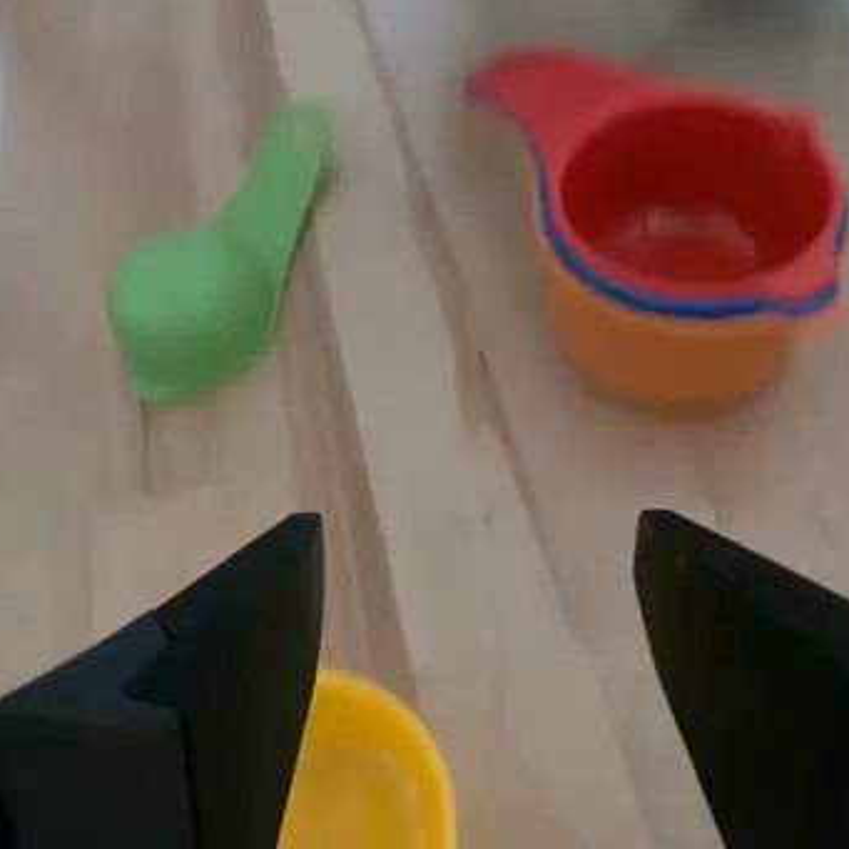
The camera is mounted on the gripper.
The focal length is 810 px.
Using top-left origin pixel coordinates, which of the orange cup at pixel (x=670, y=349) or the red cup at pixel (x=680, y=190) has the maximum vertical coordinate?
the orange cup

To stop the red cup at pixel (x=680, y=190) from being pushed sideways into the green cup at pixel (x=197, y=290), which side of the red cup at pixel (x=680, y=190) should a stopper go on, right or left, as the camera sees it?
left

With pixel x growing to the right, is the red cup at pixel (x=680, y=190)'s x-coordinate larger or smaller than the gripper's in the camera image?
larger

Compared with panning left, does panning the camera right carry less or more chance of the green cup at pixel (x=197, y=290) blocking the middle of the view?
less

